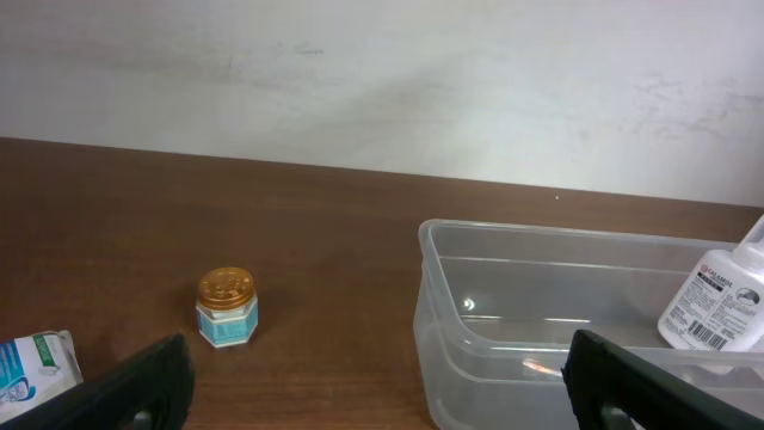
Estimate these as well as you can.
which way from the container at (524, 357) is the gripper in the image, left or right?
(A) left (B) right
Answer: (A)
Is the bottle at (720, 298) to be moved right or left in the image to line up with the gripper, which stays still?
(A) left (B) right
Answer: (A)
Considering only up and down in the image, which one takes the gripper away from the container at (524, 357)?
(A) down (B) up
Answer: (B)
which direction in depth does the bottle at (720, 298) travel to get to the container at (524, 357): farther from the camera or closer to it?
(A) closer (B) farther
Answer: (A)
